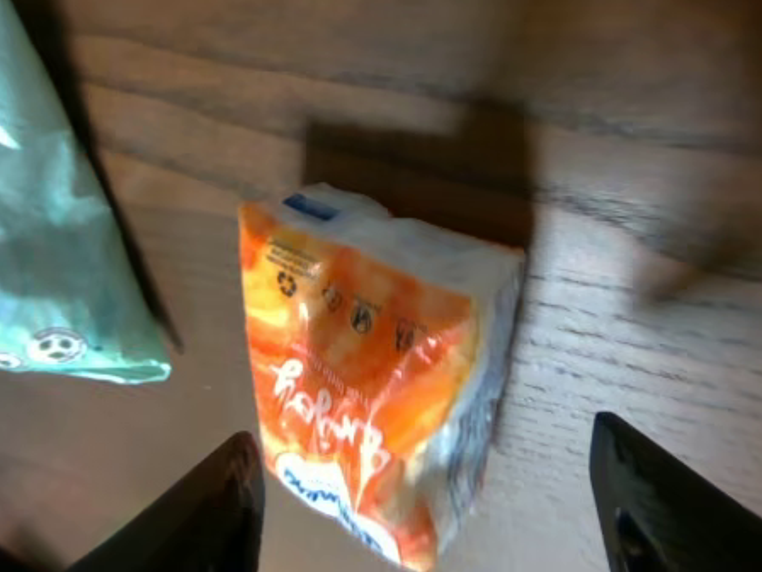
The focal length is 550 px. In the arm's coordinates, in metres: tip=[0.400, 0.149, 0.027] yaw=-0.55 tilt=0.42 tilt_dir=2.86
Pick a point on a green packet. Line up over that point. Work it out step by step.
Green packet: at (4, 288)
Going straight down, the gripper lands at: (417, 452)
Offset right in the image ~ -0.110 m
Offset up in the image ~ 0.005 m
Image right, in the arm's axes = (cos(yaw), sin(yaw)) = (cos(-0.55), sin(-0.55)) = (0.853, -0.523)
Image up, in the arm's axes = (-sin(yaw), cos(yaw)) = (0.523, 0.853)
Move = offset right * image right + offset up * image up = -0.110 * (0.853, -0.523) + 0.005 * (0.523, 0.853) = (-0.091, 0.062) m
Target = tip + move = (0.400, 0.149) + (-0.091, 0.062) = (0.309, 0.211) m
Distance to move = sqrt((-0.091)**2 + 0.062**2) = 0.110 m
Lined up before the move (within 0.02 m)? 0.110 >= 0.02, so no
